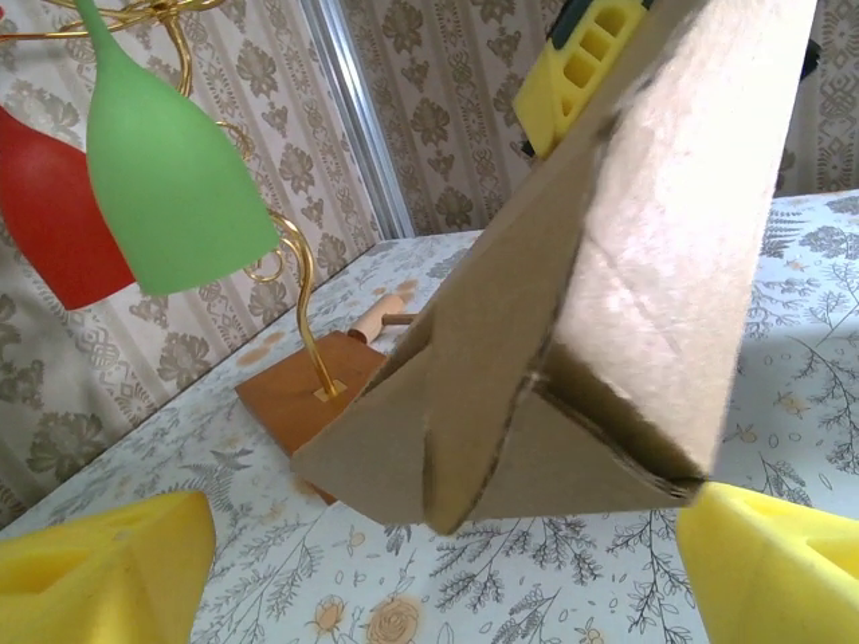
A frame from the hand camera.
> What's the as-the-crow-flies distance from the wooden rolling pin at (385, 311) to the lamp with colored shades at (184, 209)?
Measured in 3D, the distance from the wooden rolling pin at (385, 311) to the lamp with colored shades at (184, 209) is 312 mm.
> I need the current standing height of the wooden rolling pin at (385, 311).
As it sits, the wooden rolling pin at (385, 311) is 25 mm tall.
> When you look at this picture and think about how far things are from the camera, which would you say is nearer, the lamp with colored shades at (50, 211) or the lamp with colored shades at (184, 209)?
Looking at the lamp with colored shades at (50, 211) and the lamp with colored shades at (184, 209), the camera sits closer to the lamp with colored shades at (184, 209).
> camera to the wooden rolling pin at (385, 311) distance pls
Measured from the camera, the wooden rolling pin at (385, 311) is 557 mm away.
